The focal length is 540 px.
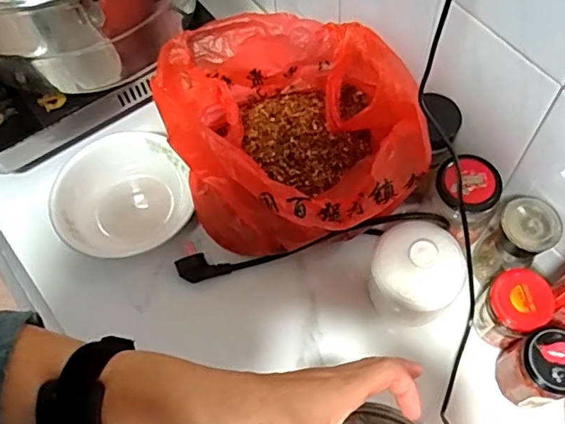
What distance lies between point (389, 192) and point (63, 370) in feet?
1.045

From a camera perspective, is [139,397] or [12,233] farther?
[12,233]

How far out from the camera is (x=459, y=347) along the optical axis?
595 millimetres

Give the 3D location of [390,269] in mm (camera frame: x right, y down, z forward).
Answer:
(113, 59, 549)

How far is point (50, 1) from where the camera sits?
55.8cm

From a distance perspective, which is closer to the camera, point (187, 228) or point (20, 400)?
point (20, 400)

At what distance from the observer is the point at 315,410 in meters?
0.308

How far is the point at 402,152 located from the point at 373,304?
195mm

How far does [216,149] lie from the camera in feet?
1.777

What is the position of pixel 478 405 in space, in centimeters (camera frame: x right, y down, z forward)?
(21.3, 21.0, 56.7)

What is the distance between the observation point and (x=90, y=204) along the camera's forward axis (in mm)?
689

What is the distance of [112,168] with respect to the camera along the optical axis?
27.83 inches

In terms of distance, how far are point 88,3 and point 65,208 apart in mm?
243

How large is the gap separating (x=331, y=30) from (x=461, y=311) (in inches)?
14.15

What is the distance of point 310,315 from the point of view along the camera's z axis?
644 mm

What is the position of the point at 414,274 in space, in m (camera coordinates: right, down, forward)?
(0.137, 0.065, 0.543)

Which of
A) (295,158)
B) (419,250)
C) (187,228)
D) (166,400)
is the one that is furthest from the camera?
(187,228)

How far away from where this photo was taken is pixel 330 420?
0.311 metres

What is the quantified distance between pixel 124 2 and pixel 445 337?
557mm

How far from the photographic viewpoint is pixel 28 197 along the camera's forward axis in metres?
0.725

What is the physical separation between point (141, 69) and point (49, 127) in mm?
134

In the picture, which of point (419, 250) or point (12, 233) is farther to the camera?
point (12, 233)

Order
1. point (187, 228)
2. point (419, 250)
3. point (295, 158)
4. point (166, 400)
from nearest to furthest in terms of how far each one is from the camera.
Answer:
point (166, 400) < point (419, 250) < point (295, 158) < point (187, 228)
